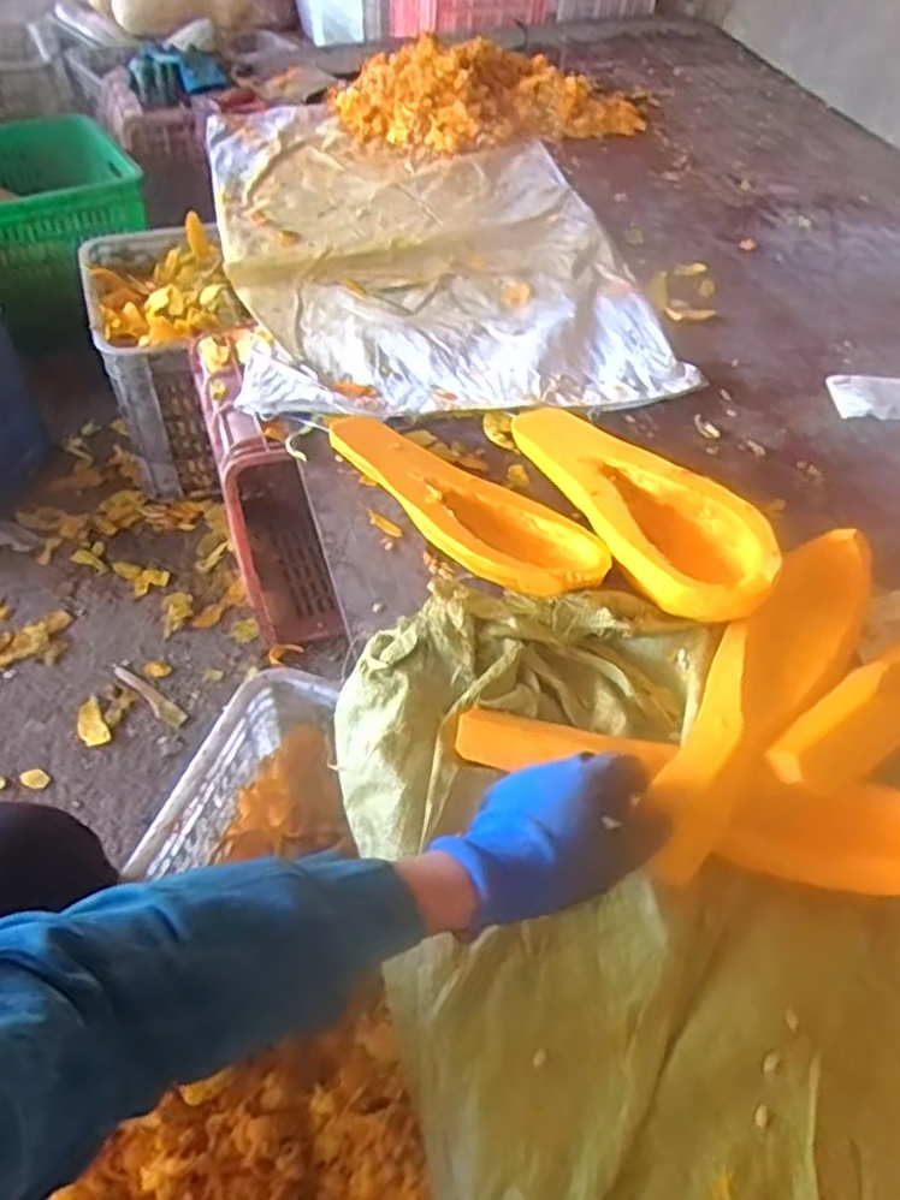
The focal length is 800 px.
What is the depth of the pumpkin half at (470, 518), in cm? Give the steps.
Opposite edges: (328, 438), (604, 579)
Physical size ≈ 30.9 cm
Size in the image = √((604 - 328)² + (579 - 438)²) = 310 px
Distance from the camera = focal length · physical size / size in the image = 800 · 30.9 / 310 = 79.7 cm
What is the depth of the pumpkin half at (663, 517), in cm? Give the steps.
Opposite edges: (512, 433), (780, 568)
Physical size ≈ 29.3 cm
Size in the image = √((780 - 512)² + (568 - 433)²) = 300 px
Distance from the camera = focal length · physical size / size in the image = 800 · 29.3 / 300 = 78.1 cm
